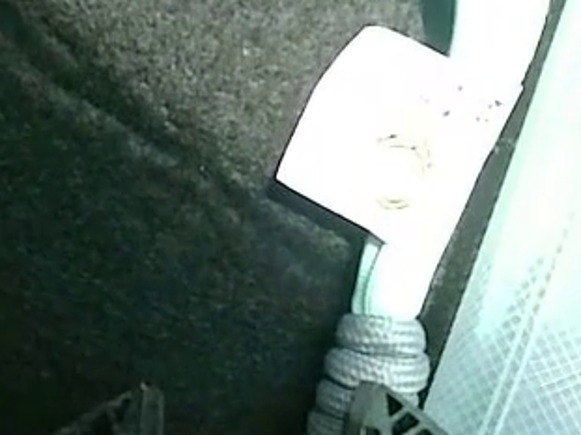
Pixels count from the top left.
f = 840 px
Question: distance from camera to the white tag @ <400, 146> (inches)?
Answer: roughly 5.7in

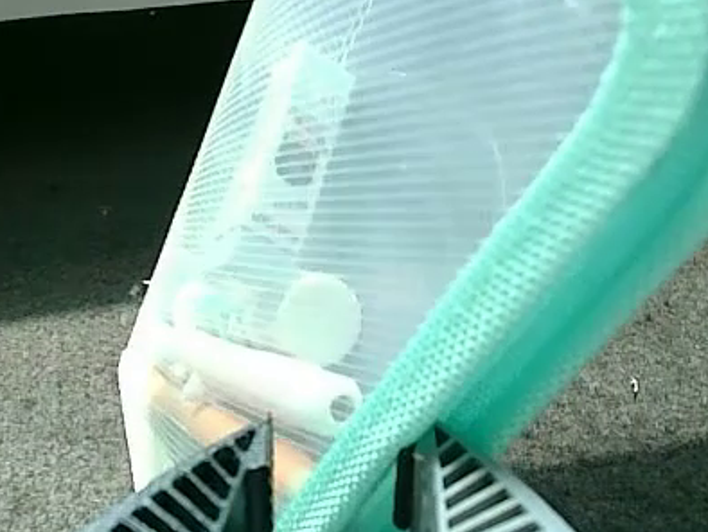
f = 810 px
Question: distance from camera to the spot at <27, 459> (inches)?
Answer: roughly 11.4in

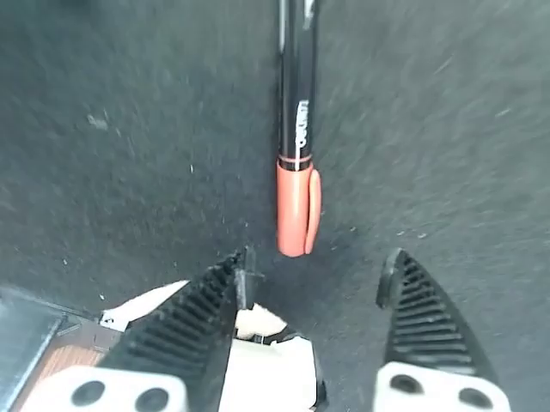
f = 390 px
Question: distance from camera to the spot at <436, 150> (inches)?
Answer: roughly 5.4in

